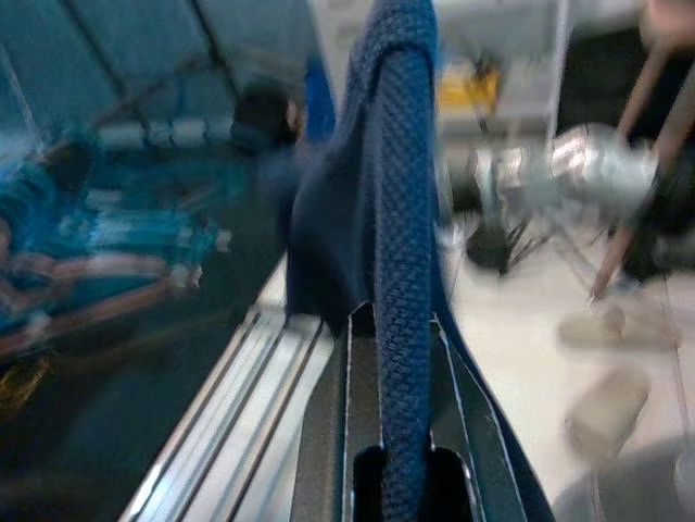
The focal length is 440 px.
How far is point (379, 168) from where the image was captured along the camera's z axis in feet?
0.224

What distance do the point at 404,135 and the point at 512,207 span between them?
32.2 cm

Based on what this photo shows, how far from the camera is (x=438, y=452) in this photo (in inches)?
2.49

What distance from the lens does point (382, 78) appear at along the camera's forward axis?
69 millimetres

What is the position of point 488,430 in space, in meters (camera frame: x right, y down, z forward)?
(0.019, 0.024, 0.064)

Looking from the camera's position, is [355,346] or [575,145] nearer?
[355,346]

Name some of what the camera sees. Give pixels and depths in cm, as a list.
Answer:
- knit fabric (403,249): 6.6 cm

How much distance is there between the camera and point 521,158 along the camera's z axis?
363mm

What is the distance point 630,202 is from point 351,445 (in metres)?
0.370

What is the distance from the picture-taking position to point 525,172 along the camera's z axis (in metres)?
0.356

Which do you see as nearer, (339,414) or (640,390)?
(339,414)

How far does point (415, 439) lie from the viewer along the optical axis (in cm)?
6.4

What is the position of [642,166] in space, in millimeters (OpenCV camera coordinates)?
(225, -75, 351)

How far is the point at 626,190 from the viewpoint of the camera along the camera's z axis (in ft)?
1.143

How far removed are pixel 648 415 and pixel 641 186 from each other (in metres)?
0.718

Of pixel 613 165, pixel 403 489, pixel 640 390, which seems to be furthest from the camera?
pixel 640 390

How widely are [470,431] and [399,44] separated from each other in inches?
2.30

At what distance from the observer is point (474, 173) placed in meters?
0.370
